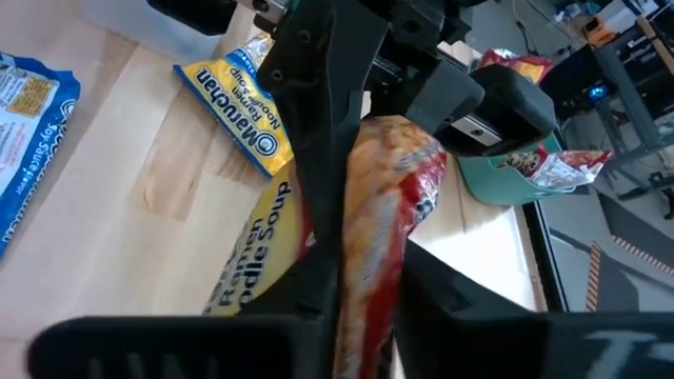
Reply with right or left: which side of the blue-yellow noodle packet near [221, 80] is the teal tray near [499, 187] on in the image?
Right.

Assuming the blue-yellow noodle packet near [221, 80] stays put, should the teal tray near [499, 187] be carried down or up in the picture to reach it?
Up.

